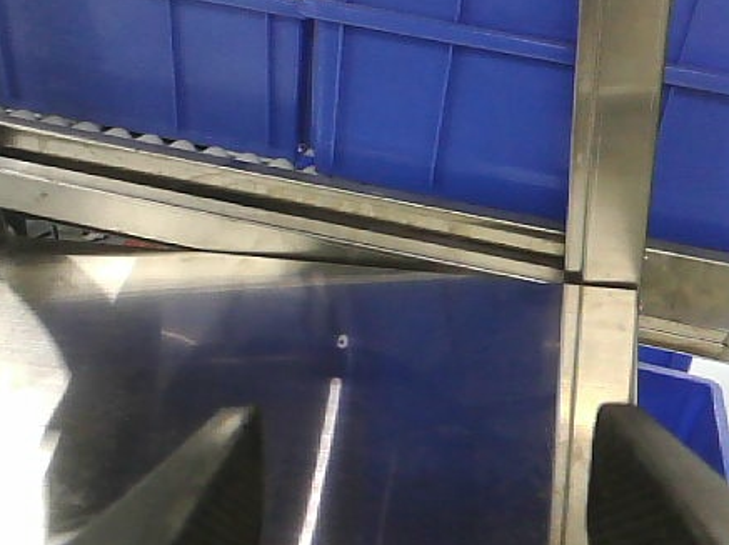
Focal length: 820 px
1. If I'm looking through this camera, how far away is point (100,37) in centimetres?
Looks like 86.0 centimeters.
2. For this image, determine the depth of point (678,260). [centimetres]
I'd estimate 71.6 centimeters.
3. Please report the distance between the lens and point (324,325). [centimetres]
It's about 66.0 centimeters away.
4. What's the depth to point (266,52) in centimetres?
I'd estimate 81.3 centimeters.
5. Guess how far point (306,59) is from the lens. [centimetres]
It's roughly 81.8 centimeters from the lens.
